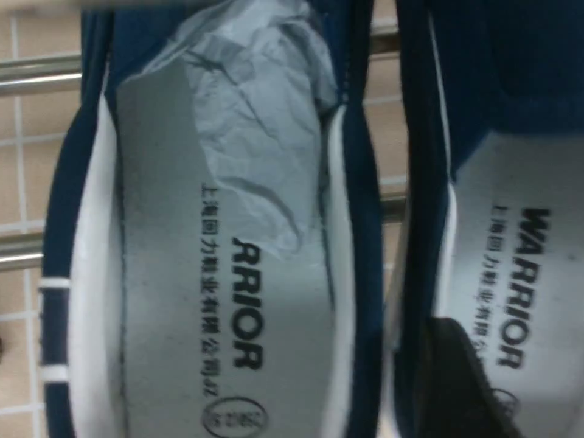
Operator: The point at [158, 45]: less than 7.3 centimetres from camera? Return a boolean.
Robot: False
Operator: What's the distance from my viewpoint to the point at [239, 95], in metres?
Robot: 0.138 metres.
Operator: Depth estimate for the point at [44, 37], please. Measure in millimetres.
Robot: 268 millimetres.
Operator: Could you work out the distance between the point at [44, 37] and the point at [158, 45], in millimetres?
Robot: 163 millimetres.
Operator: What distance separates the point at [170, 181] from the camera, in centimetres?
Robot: 14.5 centimetres.
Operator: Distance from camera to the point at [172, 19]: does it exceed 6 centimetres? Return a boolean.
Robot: True
